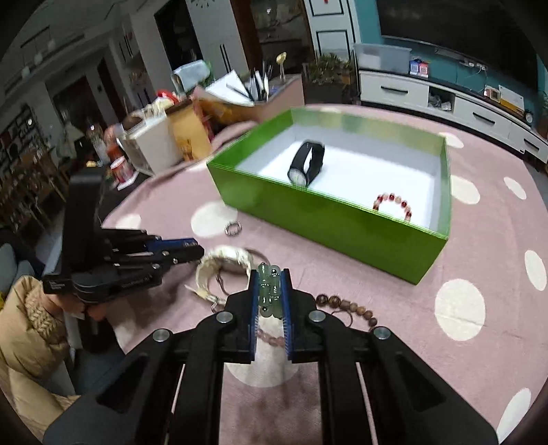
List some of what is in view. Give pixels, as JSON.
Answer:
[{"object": "pale green bead bracelet", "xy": [270, 289]}]

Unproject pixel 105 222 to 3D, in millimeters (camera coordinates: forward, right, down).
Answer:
(325, -338, 1)

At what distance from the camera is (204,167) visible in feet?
1.335

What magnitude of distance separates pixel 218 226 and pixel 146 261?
4.97 inches

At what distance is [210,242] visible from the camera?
0.263 m

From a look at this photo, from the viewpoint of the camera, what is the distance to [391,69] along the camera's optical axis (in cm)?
117.3

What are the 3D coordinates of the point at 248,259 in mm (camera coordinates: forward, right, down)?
(195, -24, 34)

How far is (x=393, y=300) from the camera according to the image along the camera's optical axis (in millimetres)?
167

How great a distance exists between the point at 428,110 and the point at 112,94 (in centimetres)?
552.4

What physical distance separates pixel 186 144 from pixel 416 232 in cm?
43.5

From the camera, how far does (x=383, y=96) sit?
136.5 centimetres

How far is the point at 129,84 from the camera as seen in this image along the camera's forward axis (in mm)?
2848

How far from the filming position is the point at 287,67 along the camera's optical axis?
2.869 meters

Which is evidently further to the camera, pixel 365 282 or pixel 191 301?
pixel 191 301

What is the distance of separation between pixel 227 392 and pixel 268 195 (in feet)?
0.651

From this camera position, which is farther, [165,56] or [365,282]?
[165,56]

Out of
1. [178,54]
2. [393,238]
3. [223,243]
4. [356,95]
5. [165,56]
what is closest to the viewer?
[393,238]

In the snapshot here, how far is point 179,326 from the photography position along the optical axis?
18.9 centimetres
